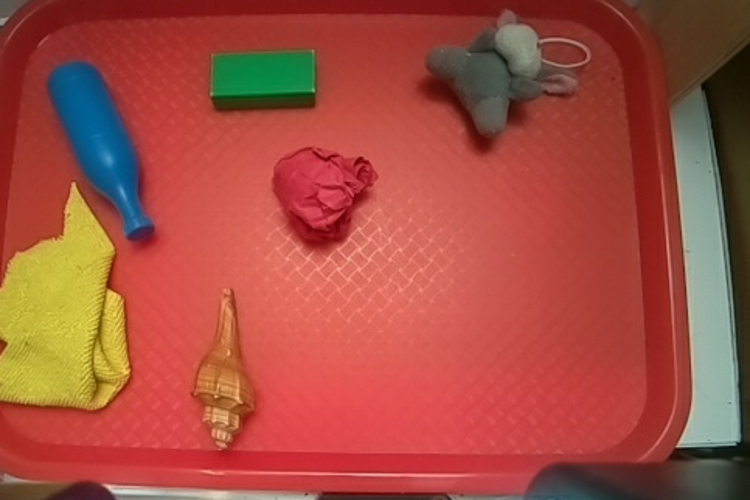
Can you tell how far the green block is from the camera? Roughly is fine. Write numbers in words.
Twelve inches
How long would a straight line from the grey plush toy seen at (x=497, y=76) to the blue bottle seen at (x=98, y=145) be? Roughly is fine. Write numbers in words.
Nine inches
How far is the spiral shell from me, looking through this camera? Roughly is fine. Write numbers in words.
Eleven inches
